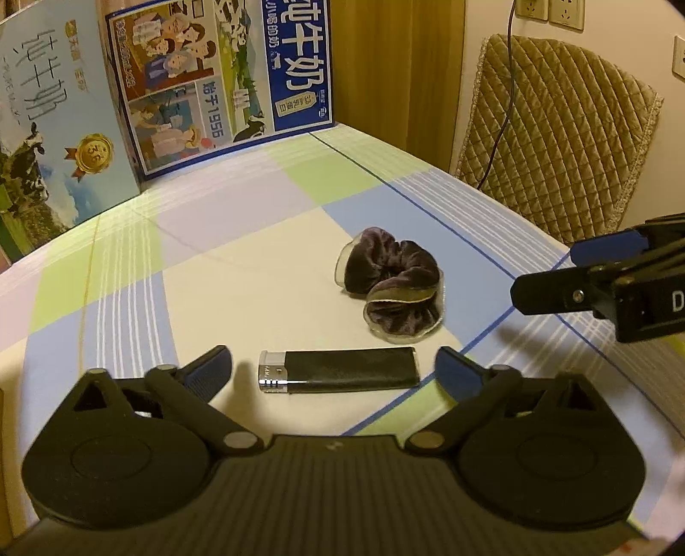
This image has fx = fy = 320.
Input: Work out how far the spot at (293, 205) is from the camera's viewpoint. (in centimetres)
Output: 28.2cm
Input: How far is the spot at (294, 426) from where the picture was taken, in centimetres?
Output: 14.1cm
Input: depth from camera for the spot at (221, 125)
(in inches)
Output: 14.1in
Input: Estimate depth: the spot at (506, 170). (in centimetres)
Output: 62.6cm
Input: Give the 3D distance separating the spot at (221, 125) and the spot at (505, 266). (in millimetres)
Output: 356mm
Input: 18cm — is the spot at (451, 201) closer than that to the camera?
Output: No
